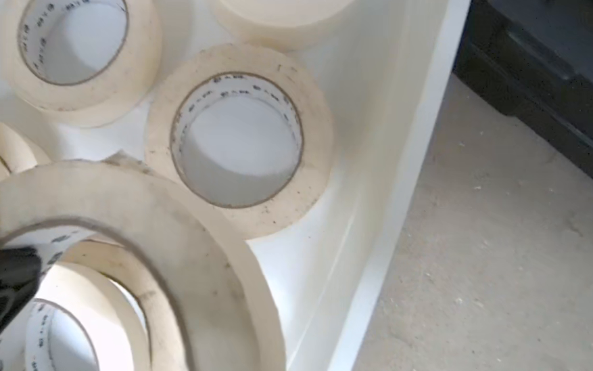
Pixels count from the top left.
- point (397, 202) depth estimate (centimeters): 22.8
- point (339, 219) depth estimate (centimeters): 29.6
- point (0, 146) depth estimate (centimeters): 26.0
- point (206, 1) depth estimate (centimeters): 32.9
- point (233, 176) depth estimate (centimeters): 31.1
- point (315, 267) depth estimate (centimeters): 29.8
